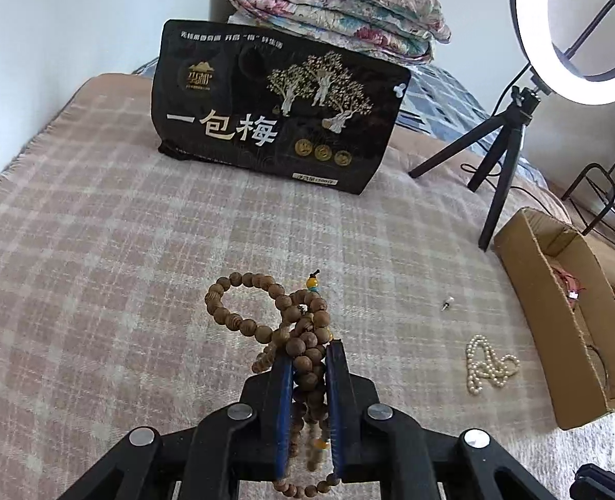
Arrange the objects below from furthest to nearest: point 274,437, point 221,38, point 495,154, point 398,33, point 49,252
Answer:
point 398,33
point 495,154
point 221,38
point 49,252
point 274,437

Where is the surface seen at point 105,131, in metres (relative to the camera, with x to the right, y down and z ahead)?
(-0.245, -0.149, 0.310)

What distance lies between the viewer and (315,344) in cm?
11.5

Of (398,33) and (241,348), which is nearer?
(241,348)

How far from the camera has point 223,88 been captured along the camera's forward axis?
261 millimetres

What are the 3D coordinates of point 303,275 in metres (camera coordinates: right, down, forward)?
(-0.003, 0.020, 0.251)

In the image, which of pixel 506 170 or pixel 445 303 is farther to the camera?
pixel 506 170

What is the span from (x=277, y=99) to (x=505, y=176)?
0.883 feet

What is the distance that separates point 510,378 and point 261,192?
0.980ft

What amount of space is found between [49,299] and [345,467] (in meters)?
0.229

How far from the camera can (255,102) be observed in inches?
10.76

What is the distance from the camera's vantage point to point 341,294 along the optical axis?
0.249 meters

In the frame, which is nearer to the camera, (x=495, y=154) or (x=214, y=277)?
(x=214, y=277)

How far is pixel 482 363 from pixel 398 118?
1.649 feet

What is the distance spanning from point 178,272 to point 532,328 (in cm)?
35.0

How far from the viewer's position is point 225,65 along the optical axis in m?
0.247

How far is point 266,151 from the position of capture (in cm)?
30.2

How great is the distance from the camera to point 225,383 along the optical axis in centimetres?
18.0

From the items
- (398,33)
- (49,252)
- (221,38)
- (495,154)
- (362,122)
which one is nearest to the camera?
(49,252)

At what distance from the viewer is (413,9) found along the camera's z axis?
2.449 ft

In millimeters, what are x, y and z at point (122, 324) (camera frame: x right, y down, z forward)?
(-125, 48, 184)

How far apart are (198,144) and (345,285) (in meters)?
0.199

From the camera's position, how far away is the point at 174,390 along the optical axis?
16.8 cm
